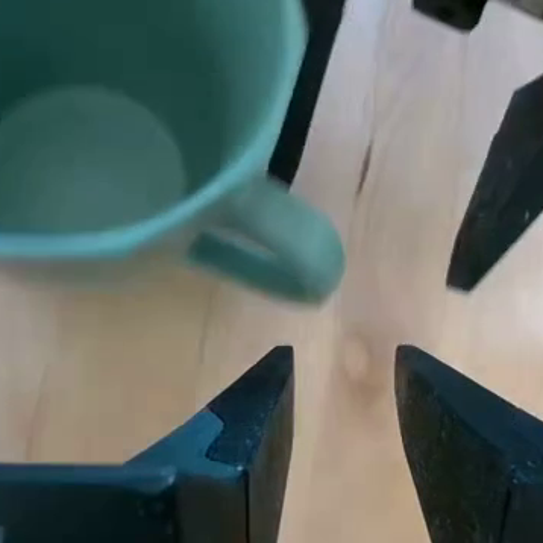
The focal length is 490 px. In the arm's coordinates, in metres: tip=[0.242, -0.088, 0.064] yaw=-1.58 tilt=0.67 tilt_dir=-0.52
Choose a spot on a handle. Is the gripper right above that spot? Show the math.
Handle: at (301, 241)
Spot straight below the gripper: (252, 374)
Offset right in the picture ~ -0.011 m, ignoring height (the point only appears right of the landing spot because of the viewpoint)
Offset up in the picture ~ 0.026 m
Picture right, in the arm's axes = (cos(yaw), sin(yaw)) = (cos(-1.58), sin(-1.58)) = (-0.009, -1.000)
Picture up, in the arm's axes = (-sin(yaw), cos(yaw)) = (1.000, -0.009)
Move = offset right * picture right + offset up * picture up = -0.011 * (-0.009, -1.000) + 0.026 * (1.000, -0.009) = (0.026, 0.011) m
New position = tip + move = (0.242, -0.088) + (0.026, 0.011) = (0.268, -0.077) m
Distance to move = sqrt(0.026**2 + 0.011**2) = 0.028 m
Lined up (within 0.02 m)? 0.028 >= 0.02, so no
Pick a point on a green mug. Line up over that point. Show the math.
Green mug: at (44, 134)
Spot straight below the gripper: (252, 374)
Offset right in the picture ~ -0.075 m
Offset up in the picture ~ 0.078 m
Picture right, in the arm's axes = (cos(yaw), sin(yaw)) = (cos(-1.58), sin(-1.58)) = (-0.009, -1.000)
Picture up, in the arm's axes = (-sin(yaw), cos(yaw)) = (1.000, -0.009)
Move = offset right * picture right + offset up * picture up = -0.075 * (-0.009, -1.000) + 0.078 * (1.000, -0.009) = (0.079, 0.074) m
New position = tip + move = (0.242, -0.088) + (0.079, 0.074) = (0.321, -0.014) m
Distance to move = sqrt(0.079**2 + 0.074**2) = 0.108 m
Lined up before the move (within 0.02 m)? 0.108 >= 0.02, so no
